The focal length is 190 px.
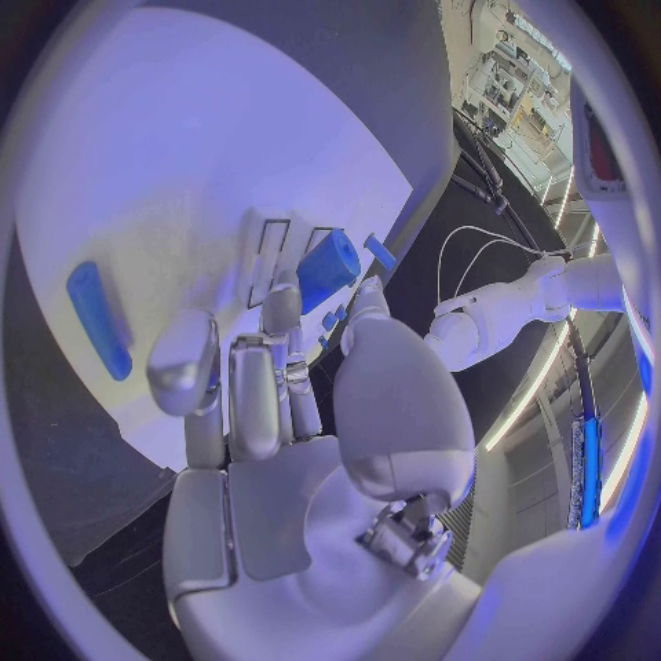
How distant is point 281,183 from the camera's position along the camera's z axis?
0.097m

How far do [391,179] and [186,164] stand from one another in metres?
0.218

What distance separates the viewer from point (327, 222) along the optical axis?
0.155 metres

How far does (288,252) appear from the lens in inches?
4.83

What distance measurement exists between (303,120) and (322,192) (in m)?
0.051

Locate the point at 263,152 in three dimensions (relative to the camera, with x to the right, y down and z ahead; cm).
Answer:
(-3.0, -7.2, 7.5)

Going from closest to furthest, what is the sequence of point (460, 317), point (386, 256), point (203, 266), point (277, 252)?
point (203, 266), point (277, 252), point (386, 256), point (460, 317)

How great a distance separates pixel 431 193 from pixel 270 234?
0.478 meters

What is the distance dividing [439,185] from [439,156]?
170mm

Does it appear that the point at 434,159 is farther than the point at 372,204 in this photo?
Yes

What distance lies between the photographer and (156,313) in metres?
0.079

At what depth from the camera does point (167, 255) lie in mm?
68

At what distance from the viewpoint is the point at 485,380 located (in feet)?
2.462

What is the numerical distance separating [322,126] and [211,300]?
11.4 cm

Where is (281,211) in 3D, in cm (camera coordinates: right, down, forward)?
(-2.7, -6.1, 11.0)

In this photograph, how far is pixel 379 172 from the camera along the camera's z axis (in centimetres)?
16.4

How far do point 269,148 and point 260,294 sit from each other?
0.078 meters

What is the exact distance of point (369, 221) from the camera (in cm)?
21.6

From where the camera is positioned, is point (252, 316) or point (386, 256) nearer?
point (252, 316)

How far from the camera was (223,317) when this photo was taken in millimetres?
129

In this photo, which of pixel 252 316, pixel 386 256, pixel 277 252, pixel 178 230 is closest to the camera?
pixel 178 230

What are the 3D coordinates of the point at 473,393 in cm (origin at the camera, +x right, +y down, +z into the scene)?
(80.1, 27.4, 79.3)

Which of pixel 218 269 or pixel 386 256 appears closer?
pixel 218 269
